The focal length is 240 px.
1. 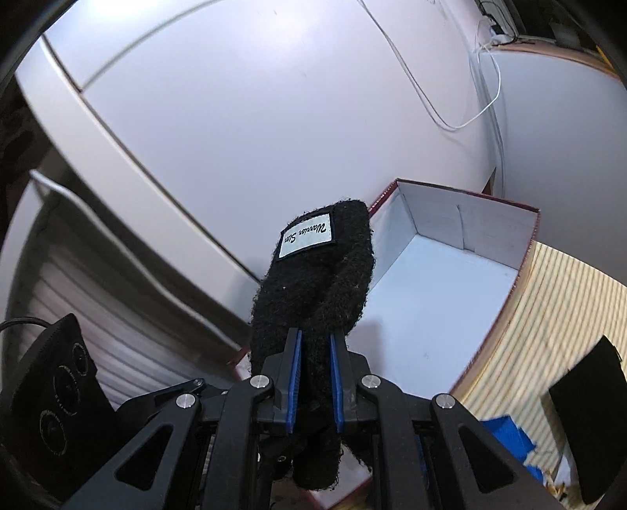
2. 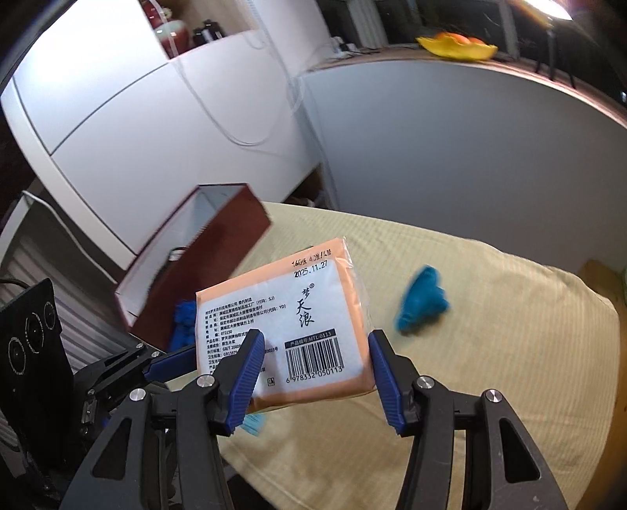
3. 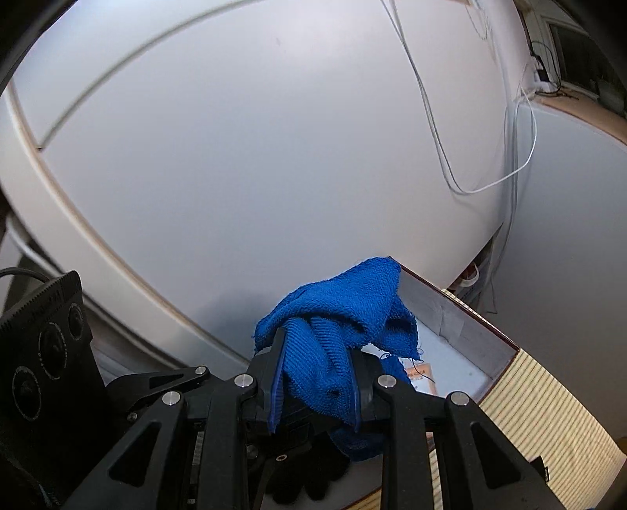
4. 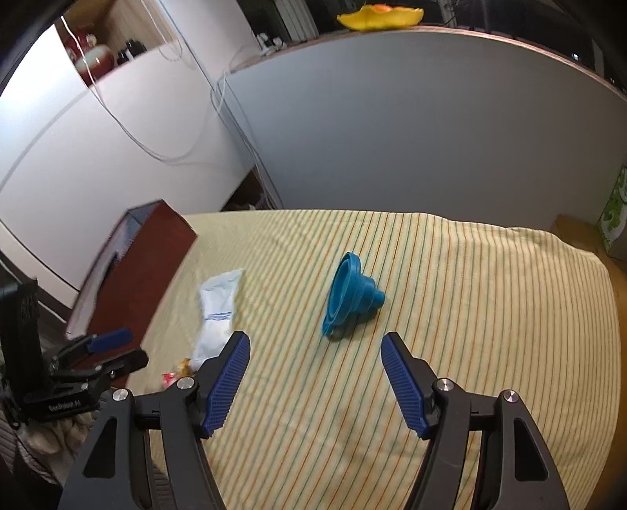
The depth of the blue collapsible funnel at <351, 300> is 182 mm.
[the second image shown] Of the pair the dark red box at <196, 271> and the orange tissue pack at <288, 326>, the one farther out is the dark red box.
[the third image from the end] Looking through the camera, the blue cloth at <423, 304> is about 230 mm away.
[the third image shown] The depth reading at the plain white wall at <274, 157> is 166 mm.
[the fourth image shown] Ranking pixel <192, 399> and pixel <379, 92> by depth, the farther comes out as pixel <379, 92>.
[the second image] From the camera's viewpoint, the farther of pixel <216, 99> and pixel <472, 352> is pixel <216, 99>.
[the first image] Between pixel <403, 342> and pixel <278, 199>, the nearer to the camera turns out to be pixel <278, 199>.
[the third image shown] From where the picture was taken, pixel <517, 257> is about 494 mm away.
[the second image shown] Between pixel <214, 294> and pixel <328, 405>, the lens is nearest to pixel <214, 294>.
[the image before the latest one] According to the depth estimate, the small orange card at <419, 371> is 258 mm from the camera.
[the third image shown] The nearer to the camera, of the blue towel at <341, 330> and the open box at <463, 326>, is the blue towel.
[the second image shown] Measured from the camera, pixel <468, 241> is 284 mm away.
